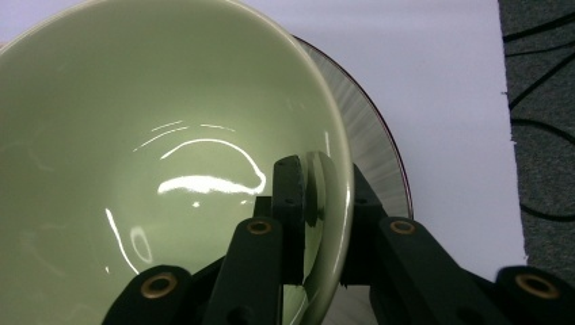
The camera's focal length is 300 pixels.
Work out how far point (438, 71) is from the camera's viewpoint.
143 millimeters

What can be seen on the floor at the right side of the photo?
Dark cables lie on a grey carpet-like floor.

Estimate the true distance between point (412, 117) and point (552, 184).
848 millimeters

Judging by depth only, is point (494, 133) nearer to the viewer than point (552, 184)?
Yes

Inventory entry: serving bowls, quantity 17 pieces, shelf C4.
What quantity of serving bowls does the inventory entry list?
17 pieces

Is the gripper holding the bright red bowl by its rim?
The bowl at the gripper is pale green, not bright red.

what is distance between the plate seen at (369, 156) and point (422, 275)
64 millimeters

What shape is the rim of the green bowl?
The rim of the bowl is round.

